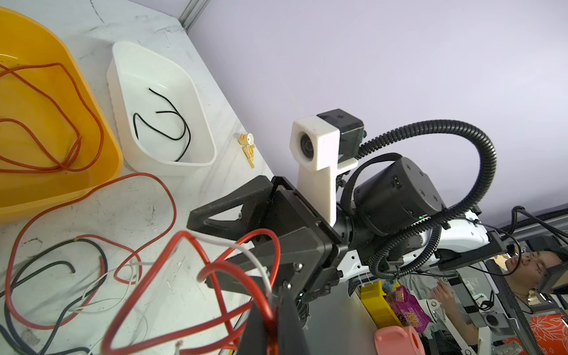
Q1. What's the distance from my viewpoint to the surface at (x=297, y=109)? In centimeters, please. Format: JSON
A1. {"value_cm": 72}

Q2. Compute the depth of the surface at (x=57, y=263) in camera coordinates. In centimeters, please. Format: JSON
A2. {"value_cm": 25}

Q3. For the surface at (x=339, y=64) and the surface at (x=134, y=118), how much farther from the camera is the first? In centimeters, please. Format: JSON
A3. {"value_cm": 24}

Q4. Is the surface at (x=392, y=297) in excess of 30 cm from the lens? Format: JSON
A4. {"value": true}

Q5. What distance is the surface at (x=511, y=131) from the camera at? In centimeters, please. Format: JSON
A5. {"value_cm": 56}

Q6. Along the viewing direction, how far away is the surface at (x=39, y=343)? In centimeters, please. Format: JSON
A6. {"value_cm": 22}

Q7. Could you work out the distance between the surface at (x=134, y=118) and the surface at (x=297, y=109)? In centimeters, please. Format: JSON
A7. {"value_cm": 46}

